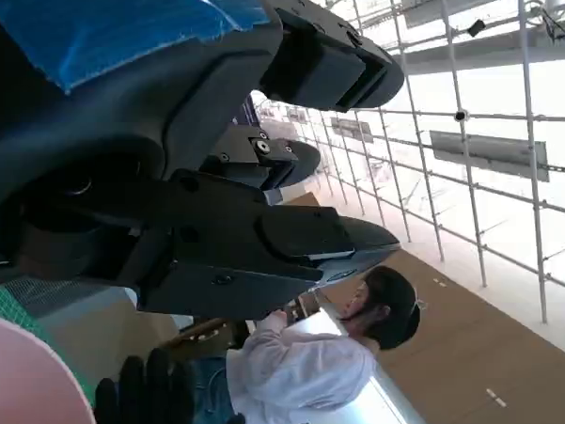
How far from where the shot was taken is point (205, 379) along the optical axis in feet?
2.93

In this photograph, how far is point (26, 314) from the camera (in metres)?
0.43

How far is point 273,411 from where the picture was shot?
0.87 metres

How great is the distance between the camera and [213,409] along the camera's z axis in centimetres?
84.7

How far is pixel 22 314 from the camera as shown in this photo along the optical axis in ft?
1.38
